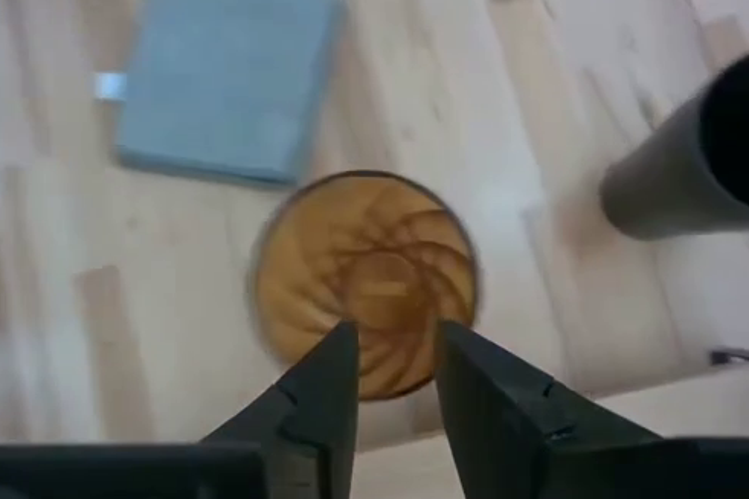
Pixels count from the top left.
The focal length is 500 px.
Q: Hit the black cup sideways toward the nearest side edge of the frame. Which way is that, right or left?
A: right
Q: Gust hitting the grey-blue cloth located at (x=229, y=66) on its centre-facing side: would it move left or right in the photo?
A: left
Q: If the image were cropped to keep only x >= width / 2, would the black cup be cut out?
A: no
